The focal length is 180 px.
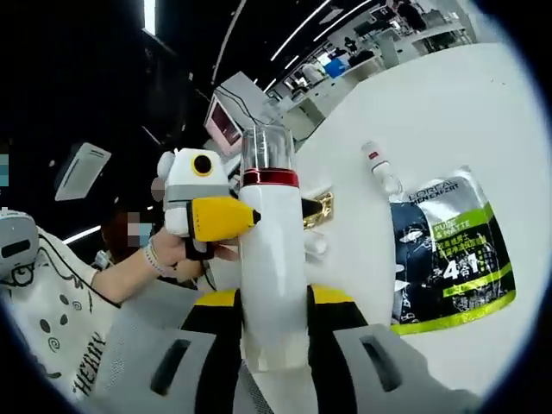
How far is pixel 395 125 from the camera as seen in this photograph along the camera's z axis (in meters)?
0.284

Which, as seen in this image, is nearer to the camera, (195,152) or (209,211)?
(209,211)

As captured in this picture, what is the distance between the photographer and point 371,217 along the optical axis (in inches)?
7.99

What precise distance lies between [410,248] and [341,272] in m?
0.081

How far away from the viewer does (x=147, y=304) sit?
0.777ft

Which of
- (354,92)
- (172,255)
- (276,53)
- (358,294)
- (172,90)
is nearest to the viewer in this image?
(358,294)

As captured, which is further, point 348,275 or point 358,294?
point 348,275

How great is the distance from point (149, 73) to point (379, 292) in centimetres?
95.1

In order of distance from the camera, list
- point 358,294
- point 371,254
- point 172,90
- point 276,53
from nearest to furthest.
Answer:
point 358,294 → point 371,254 → point 172,90 → point 276,53

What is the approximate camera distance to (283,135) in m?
0.118

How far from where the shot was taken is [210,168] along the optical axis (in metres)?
0.200

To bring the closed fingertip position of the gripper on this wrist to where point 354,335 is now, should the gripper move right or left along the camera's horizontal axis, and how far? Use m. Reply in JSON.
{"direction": "right", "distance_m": 0.021}

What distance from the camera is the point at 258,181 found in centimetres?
10.6

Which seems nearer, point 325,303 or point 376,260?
point 325,303

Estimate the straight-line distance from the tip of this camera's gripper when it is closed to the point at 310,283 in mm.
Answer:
92

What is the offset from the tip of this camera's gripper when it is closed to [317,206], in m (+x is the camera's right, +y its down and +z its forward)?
(0.025, -0.056, 0.020)

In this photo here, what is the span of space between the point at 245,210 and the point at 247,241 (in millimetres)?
22

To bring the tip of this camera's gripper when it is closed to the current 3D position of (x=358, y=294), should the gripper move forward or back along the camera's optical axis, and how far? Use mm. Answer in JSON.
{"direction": "forward", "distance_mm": 21}

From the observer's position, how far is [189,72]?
15.46 inches

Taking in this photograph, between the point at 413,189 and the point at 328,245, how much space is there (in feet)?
0.438

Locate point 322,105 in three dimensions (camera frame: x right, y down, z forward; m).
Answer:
(0.775, -1.616, 2.506)

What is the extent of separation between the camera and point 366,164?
0.283 metres

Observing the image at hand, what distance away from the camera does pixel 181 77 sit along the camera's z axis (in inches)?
16.50

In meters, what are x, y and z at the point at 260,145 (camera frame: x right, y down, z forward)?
(-0.008, -0.040, 0.113)

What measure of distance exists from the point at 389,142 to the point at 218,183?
0.295m

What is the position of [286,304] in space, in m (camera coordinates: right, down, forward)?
(0.007, 0.052, 0.088)

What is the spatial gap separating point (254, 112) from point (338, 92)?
7.331ft
